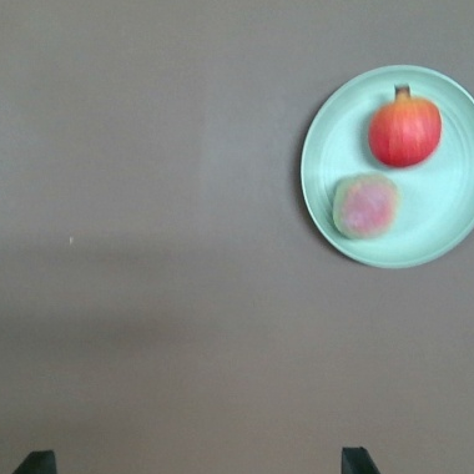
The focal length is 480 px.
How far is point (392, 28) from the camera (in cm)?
54.2
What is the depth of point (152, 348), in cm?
60.2
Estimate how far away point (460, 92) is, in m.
0.546
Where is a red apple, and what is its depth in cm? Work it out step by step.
Location: (404, 136)
Edge pixels: (379, 110), (432, 151)
Span in pixels = sqrt((432 - 379)**2 + (151 - 110)**2) = 67 px
Real span ~ 7.1 cm
Distance from the camera = focal length * real span / span in pixels = 480 * 7.1 / 67 = 50.9 cm
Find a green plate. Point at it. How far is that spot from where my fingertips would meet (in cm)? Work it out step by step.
Where the fingertips would meet: pixel (199, 457), depth ~ 16.4 cm
Green plate: pixel (445, 191), depth ~ 57.1 cm
Forward = object depth - fingertip depth = 57.1 - 16.4 = 40.7 cm
Right of the fingertips ~ 26.6 cm
Down from the fingertips ~ -16.7 cm
Straight-line distance = sqrt(forward**2 + right**2 + down**2) = sqrt(40.7**2 + 26.6**2 + (-16.7)**2) = 51.4 cm
